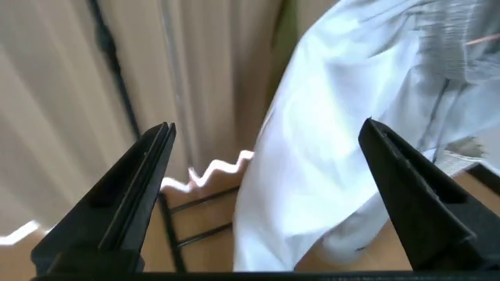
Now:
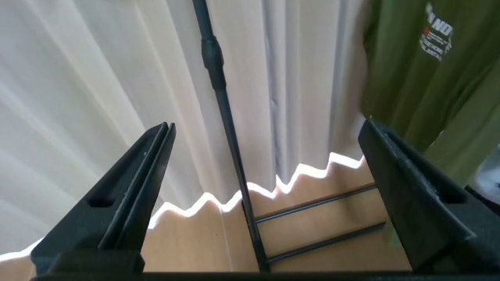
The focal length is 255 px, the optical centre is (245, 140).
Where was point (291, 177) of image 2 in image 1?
[205, 172]
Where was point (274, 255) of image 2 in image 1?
[183, 240]
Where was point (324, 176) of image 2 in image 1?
[236, 170]
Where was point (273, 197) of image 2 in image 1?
[187, 190]
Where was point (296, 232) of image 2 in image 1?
[207, 220]
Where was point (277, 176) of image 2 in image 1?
[190, 171]
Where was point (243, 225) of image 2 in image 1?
[157, 218]
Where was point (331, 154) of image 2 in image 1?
[242, 151]
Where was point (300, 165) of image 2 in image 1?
[214, 161]
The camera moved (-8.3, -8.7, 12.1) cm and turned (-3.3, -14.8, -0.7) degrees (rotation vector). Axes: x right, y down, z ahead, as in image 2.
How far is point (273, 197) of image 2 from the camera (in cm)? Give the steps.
In image 1: (187, 190)
Lens distortion: small
Corrected for the turn = (187, 190) rotated by (3.3, 14.8, 0.7) degrees = (254, 174)
Parallax in y = 174 - 197 = -23 px
Pixels from centre = 174 - 140 = 34 px
Depth = (focal length · move down - pixels from centre · move ahead) / parallax = (255 · (-8.7) - 34 · 12.1) / (-23) = (-2218.5 - 411.4) / (-23) = -2629.9 / (-23) = 114.3 cm
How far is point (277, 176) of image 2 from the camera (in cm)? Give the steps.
In image 1: (190, 171)
Lens distortion: small
Corrected for the turn = (190, 171) rotated by (3.3, 14.8, 0.7) degrees = (257, 155)
Parallax in y = 155 - 176 = -21 px
Pixels from centre = 155 - 140 = 15 px
Depth = (focal length · move down - pixels from centre · move ahead) / parallax = (255 · (-8.7) - 15 · 12.1) / (-21) = (-2218.5 - 181.5) / (-21) = -2400 / (-21) = 114.3 cm
